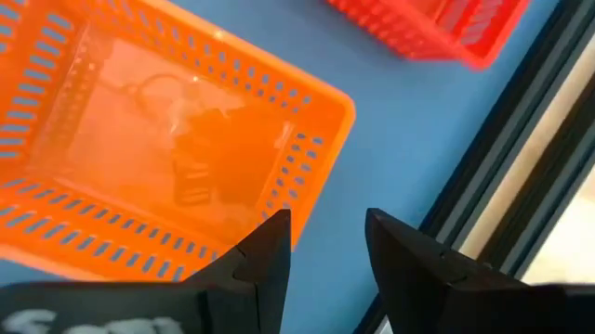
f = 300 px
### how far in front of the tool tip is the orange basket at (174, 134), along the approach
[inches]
3

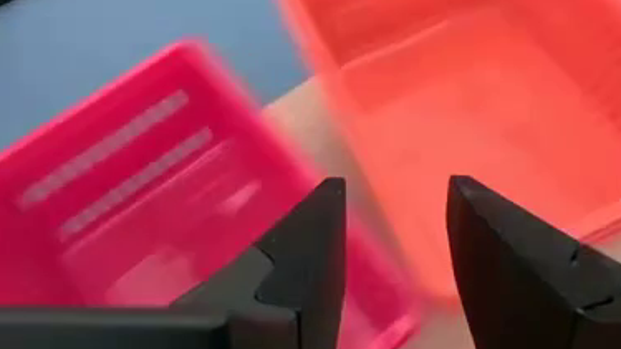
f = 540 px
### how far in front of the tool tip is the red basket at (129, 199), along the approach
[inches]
5

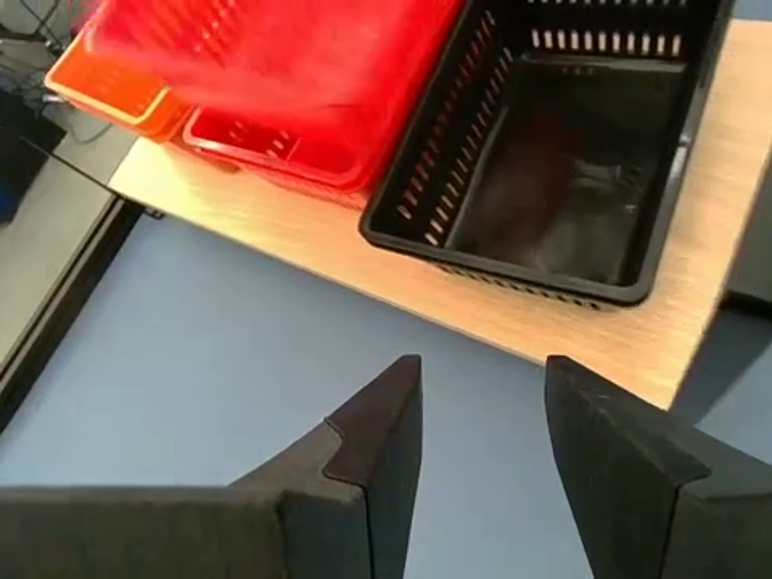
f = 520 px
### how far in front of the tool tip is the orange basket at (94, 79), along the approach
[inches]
10

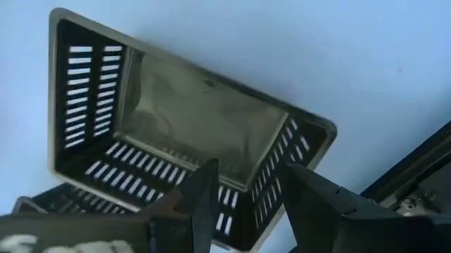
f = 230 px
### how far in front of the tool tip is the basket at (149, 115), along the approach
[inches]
5

